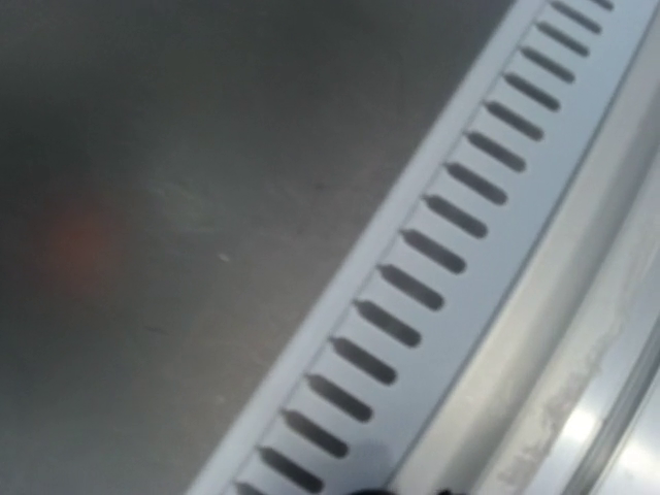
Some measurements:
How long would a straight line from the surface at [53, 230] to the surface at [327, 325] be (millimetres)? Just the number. 80
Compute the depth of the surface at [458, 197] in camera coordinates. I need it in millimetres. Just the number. 134
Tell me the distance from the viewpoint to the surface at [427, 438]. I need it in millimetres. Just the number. 124
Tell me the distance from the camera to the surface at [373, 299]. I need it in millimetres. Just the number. 130
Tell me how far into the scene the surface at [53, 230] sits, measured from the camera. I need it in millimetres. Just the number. 136
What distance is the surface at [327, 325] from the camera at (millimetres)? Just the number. 129
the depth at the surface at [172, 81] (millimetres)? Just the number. 143
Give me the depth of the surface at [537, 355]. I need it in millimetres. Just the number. 127
